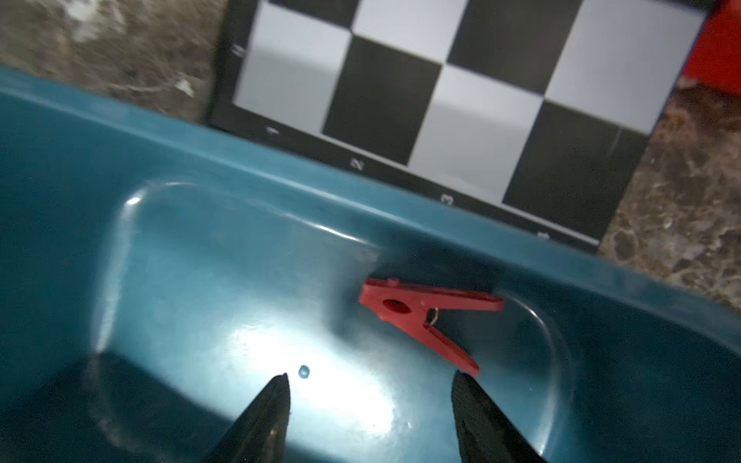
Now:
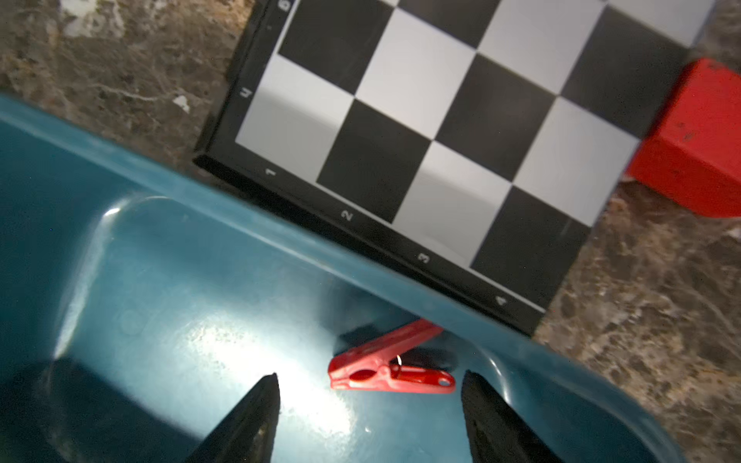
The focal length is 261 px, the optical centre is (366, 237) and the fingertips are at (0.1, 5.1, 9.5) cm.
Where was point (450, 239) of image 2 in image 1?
[477, 174]
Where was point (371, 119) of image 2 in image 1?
[372, 54]
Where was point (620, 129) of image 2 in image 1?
[674, 7]
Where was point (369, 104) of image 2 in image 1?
[368, 37]
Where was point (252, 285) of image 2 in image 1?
[272, 263]
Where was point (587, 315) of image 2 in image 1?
[650, 253]
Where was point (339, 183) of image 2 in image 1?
[345, 130]
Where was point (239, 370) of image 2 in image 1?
[267, 351]
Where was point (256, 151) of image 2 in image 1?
[256, 110]
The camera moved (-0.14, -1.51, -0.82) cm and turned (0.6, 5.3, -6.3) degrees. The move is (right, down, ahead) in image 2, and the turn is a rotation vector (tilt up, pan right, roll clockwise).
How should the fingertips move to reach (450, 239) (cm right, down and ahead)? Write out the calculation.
In image 1: (477, 174)
Lens distortion: small, but non-square pixels can throw off triangulation
Depth ≈ 9.5 cm
Right of the camera = (x - centre x) · depth / focal length = (450 - 366) · 9.5 / 261 = 3.1 cm
Down from the camera = (y - centre y) · depth / focal length = (239 - 237) · 9.5 / 261 = 0.1 cm
Offset = (right, down, depth) - fingertips = (3.1, 0.1, 9.5) - (0.1, 5.1, 9.5) = (3.0, -5.0, 0.0) cm
Would the fingertips close on that exact spot? no
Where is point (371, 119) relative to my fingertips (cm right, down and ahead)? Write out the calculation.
In image 1: (372, 54)
Lens distortion: small
With the camera's turn undone = (372, 54) rotated by (-0.6, -5.3, 6.3) degrees = (368, 59)
Shift in y = 59 - 119 = -60 px
Pixels from centre = 59 - 237 = -178 px
Depth = (focal length · move down - pixels from centre · move ahead) / shift = (261 · (-1.51) - (-178) · (-0.82)) / (-60) = (-394.11 - 145.96) / (-60) = -540.07 / (-60) = 9.0 cm
Right of the camera ≈ 0.2 cm
Down from the camera ≈ -3.8 cm
Offset = (right, down, depth) - fingertips = (0.2, -3.8, 9.0) - (0.1, 5.1, 9.5) = (0.1, -8.9, -0.5) cm
Would the fingertips close on that exact spot? no
